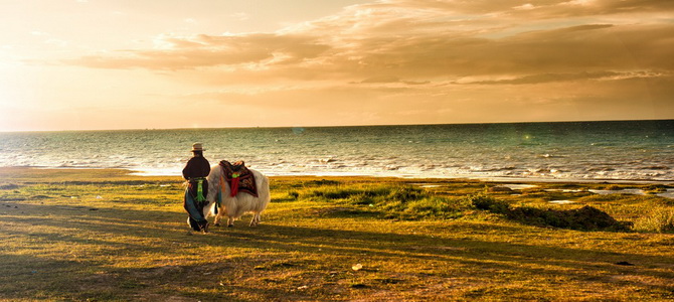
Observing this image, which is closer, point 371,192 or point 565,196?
point 371,192

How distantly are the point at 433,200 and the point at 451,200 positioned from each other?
2.26 feet

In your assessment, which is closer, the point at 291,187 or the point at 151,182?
the point at 291,187

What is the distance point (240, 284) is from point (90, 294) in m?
2.25

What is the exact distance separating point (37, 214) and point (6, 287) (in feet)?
29.2

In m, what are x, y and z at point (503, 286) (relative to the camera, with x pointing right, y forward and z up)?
(2.62, 8.16, -2.13)

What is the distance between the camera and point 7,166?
61594 mm

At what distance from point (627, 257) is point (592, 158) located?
56820 millimetres

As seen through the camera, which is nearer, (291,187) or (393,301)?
(393,301)

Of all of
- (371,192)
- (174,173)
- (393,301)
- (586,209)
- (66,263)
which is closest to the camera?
(393,301)

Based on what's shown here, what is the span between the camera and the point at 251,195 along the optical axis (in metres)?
14.3

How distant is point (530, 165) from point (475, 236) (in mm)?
44464

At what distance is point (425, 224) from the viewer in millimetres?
14789

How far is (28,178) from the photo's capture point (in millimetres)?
40906

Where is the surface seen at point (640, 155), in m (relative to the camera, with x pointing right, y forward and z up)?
(37.38, 63.84, -0.56)

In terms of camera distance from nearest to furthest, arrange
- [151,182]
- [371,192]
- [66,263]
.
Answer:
1. [66,263]
2. [371,192]
3. [151,182]

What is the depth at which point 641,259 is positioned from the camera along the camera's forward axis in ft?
33.3

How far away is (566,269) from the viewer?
30.6ft

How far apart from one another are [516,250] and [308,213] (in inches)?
306

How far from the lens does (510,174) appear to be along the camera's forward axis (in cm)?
4647

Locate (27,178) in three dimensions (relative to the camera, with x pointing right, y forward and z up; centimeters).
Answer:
(-2443, 4091, -218)

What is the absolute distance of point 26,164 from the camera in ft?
218

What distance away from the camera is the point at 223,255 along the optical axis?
10.5m
